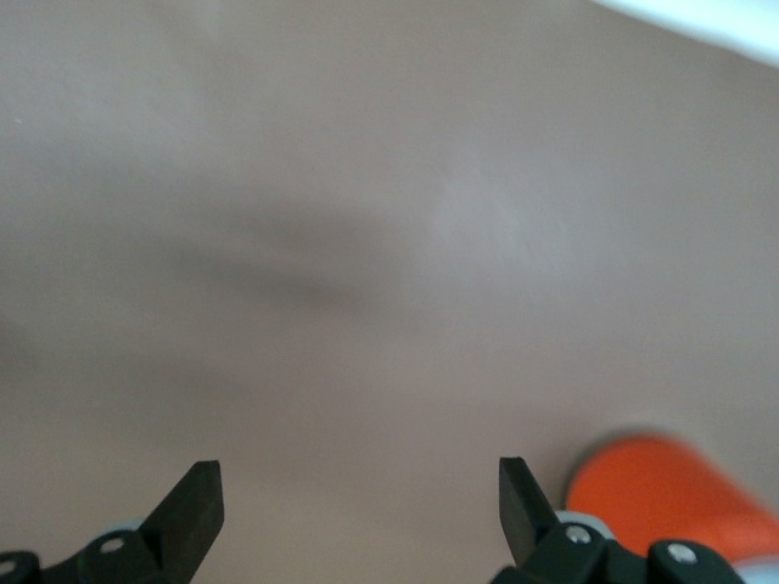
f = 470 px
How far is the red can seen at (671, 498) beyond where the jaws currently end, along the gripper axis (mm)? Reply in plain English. The along-axis distance from the fingertips to the red can seen at (671, 498) works out to 246 millimetres.
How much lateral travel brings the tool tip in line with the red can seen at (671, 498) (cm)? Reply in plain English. Centering the tool tip on the red can seen at (671, 498) calls for a sideways translation of 27.0 centimetres to the right.
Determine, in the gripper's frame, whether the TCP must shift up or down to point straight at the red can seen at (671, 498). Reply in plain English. For pointing at the red can seen at (671, 498), the required vertical shift in the gripper's own frame is down.
